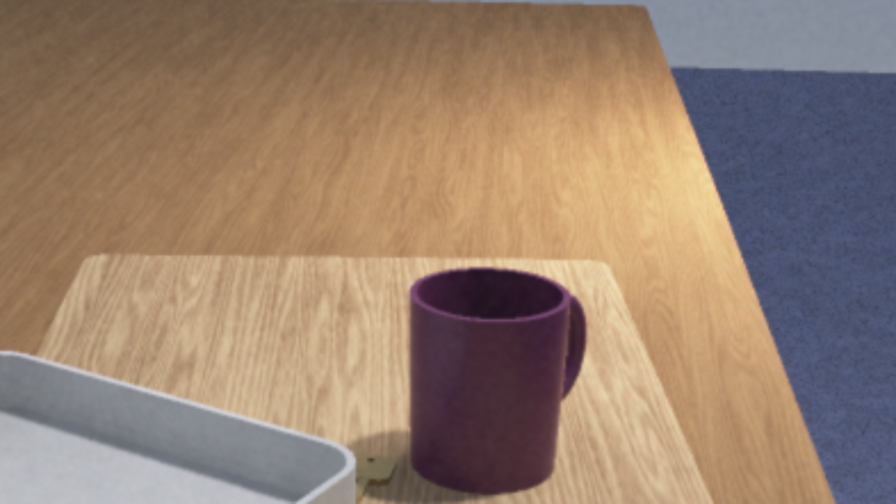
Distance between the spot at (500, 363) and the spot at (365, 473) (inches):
4 inches
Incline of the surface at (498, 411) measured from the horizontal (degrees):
88 deg
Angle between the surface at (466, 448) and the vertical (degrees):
2 deg
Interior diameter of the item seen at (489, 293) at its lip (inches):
3 inches
